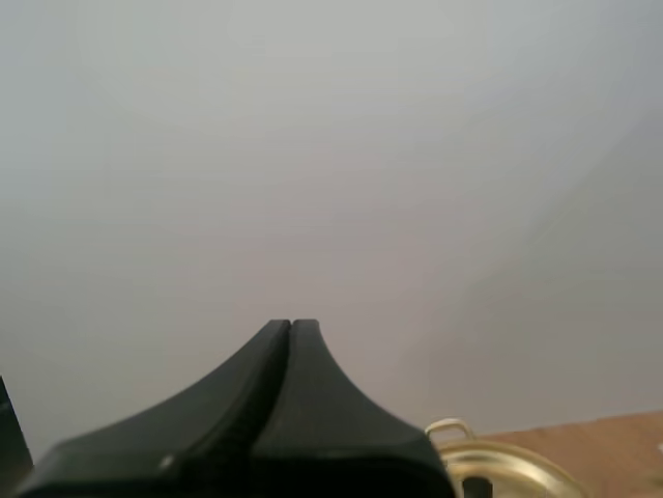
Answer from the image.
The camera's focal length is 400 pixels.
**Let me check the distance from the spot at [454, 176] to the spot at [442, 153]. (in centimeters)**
3.1 centimeters or so.

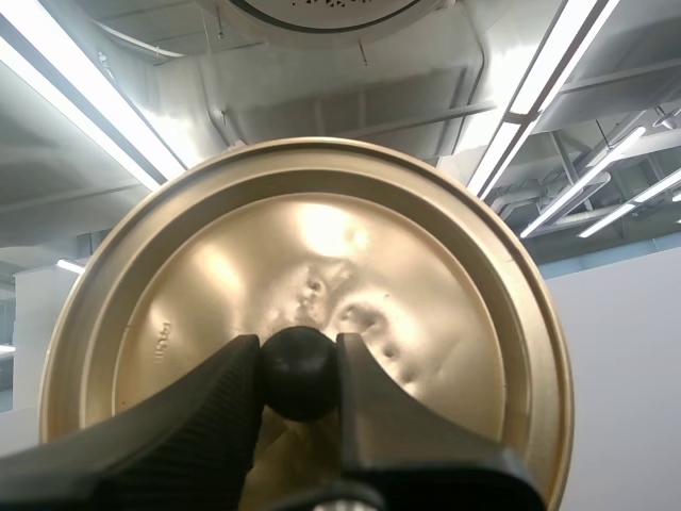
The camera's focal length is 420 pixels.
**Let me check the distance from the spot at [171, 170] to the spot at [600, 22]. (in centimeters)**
215.7 centimeters or so.

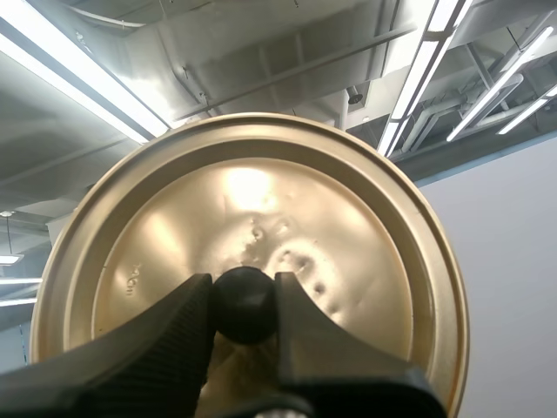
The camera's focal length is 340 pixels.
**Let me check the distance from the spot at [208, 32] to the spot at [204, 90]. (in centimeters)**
49.2 centimeters or so.

